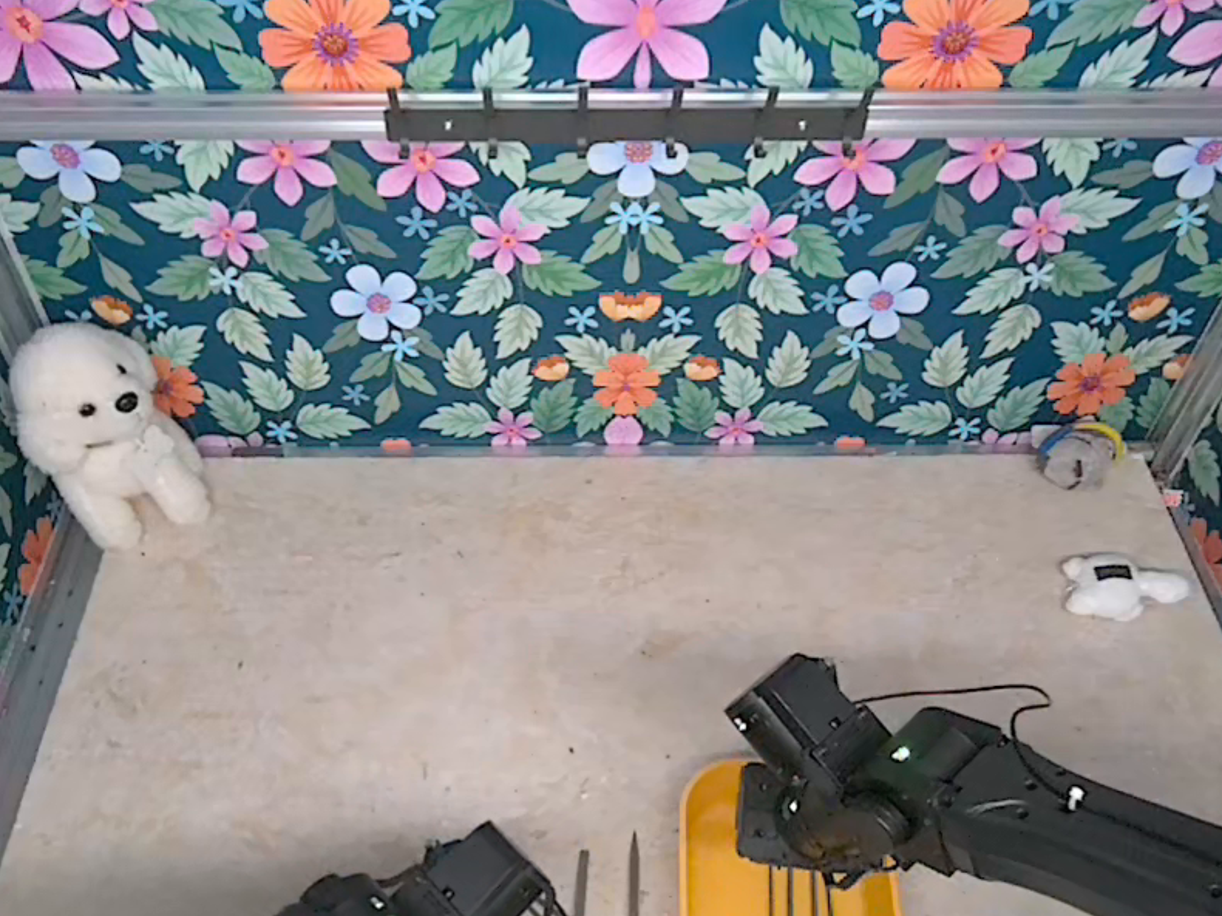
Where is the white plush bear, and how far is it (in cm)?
(113, 458), 108.8 cm
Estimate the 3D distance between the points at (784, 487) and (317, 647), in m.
0.516
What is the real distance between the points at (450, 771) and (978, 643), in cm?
51.3
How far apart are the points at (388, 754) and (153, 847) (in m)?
0.209
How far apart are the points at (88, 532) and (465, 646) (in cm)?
40.4
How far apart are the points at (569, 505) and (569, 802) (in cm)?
34.2
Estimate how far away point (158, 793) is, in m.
0.980
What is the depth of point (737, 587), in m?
1.115
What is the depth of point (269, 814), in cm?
96.3
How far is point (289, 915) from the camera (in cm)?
59.9
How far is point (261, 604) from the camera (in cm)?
110.9
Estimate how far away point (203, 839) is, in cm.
95.7
